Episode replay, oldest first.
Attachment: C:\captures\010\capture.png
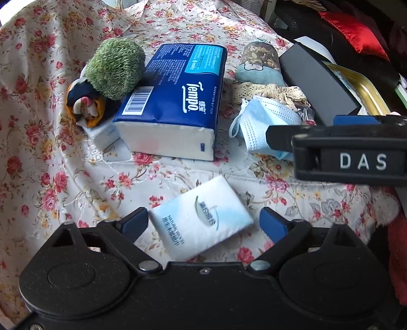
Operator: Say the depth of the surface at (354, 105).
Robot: About 7.2 in
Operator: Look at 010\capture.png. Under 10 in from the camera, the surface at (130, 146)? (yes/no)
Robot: Yes
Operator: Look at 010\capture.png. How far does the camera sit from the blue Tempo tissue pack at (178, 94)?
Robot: About 6.4 in
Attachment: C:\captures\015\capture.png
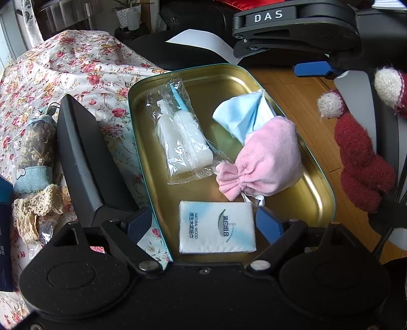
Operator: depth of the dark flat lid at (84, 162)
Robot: About 5.2 in
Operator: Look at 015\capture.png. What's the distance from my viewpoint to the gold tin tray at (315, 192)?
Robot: About 8.5 in
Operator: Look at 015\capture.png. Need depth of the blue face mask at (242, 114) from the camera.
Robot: About 9.3 in
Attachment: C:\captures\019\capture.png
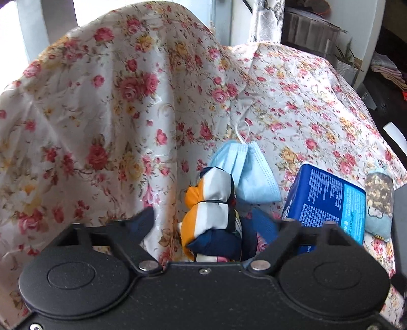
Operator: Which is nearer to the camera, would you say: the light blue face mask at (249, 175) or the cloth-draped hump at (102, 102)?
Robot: The cloth-draped hump
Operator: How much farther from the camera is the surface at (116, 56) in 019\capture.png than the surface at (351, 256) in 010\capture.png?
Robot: 4.3 in
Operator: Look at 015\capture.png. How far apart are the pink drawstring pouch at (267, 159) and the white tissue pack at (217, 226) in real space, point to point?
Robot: About 3.1 in
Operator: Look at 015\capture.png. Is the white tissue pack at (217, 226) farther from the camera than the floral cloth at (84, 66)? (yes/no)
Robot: No
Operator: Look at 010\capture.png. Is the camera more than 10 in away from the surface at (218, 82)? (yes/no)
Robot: No
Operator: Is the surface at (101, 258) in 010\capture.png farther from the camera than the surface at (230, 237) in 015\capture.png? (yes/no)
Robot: No
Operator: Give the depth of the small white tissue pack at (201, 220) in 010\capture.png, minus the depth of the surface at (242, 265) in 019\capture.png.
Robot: 2.9 in
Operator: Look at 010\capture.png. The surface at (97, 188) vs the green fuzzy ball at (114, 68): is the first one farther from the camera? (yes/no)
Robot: Yes
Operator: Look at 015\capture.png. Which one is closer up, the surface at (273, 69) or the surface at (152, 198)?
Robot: The surface at (152, 198)
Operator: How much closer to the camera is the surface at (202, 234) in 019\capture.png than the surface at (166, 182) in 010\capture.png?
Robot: 2.3 in
